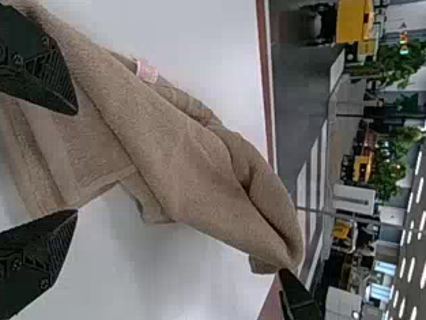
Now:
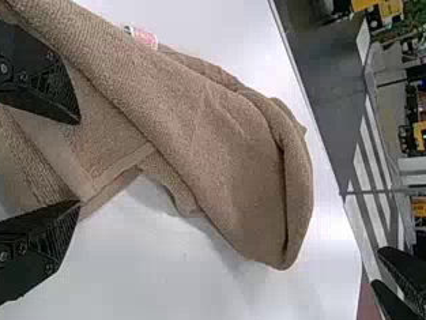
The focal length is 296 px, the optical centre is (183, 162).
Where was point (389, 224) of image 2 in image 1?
[312, 238]
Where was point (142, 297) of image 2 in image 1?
[96, 284]
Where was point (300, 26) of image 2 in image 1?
[286, 41]
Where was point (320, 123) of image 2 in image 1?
[279, 134]
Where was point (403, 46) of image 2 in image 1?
[368, 85]
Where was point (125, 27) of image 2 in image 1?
[134, 60]
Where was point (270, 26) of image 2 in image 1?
[255, 63]
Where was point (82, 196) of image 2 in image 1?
[69, 201]
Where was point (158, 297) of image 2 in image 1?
[108, 285]
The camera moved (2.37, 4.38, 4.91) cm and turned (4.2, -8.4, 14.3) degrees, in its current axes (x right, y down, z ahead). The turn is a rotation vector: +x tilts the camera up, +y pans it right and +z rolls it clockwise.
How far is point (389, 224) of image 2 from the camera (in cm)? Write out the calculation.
Match in image 1: (312, 238)
Lens distortion: small
Without the rotation = (312, 238) rotated by (-4.2, 8.4, -14.3) degrees = (390, 225)
Shift in x = 390 - 389 = 1 px, too small to triangulate
Depth ≈ 555.9 cm
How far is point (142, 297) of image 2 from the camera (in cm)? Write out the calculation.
Match in image 1: (96, 284)
Lens distortion: small
Without the rotation = (96, 284) rotated by (-4.2, 8.4, -14.3) degrees = (174, 319)
Shift in x = 174 - 142 = 32 px
Pixels from centre = 174 - 183 = -9 px
Depth = (focal length · move right - pixels from centre · move ahead) / shift = (296 · 2.37 - (-9) · 4.91) / 32 = (701.52 - (-44.19)) / 32 = 745.71 / 32 = 23.3 cm
